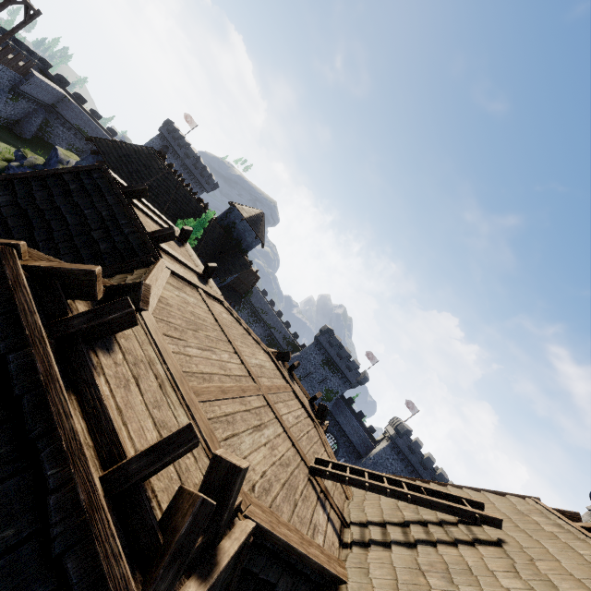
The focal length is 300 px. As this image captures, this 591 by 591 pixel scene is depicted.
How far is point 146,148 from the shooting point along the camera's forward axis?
23516 millimetres

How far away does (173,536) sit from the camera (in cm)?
179

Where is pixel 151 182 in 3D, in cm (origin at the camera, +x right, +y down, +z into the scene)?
(-1052, -829, 2166)

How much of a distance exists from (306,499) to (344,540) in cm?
102

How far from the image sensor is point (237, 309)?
6109cm

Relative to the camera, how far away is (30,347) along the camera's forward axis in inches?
80.6

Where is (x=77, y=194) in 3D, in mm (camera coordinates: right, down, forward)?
(-4504, -2085, 6094)

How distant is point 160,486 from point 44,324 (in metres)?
1.51

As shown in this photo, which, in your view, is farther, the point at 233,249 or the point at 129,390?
the point at 233,249

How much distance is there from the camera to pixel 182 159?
5641cm

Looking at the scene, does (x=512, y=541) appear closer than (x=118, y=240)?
Yes

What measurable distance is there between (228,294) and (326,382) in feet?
87.4

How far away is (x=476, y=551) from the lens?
13.8 feet

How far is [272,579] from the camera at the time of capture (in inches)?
120

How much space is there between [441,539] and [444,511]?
38 centimetres

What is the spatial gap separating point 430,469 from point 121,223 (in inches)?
2049

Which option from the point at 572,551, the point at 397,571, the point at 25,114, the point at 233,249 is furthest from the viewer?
the point at 25,114

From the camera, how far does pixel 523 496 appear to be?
5969 mm

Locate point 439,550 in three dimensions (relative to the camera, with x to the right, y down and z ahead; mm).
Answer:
(2052, 3649, 4223)

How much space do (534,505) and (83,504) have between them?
24.6 feet

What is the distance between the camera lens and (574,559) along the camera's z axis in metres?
3.94

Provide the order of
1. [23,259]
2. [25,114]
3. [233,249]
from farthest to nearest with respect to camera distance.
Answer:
[25,114], [233,249], [23,259]

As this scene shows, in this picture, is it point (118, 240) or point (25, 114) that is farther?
point (25, 114)
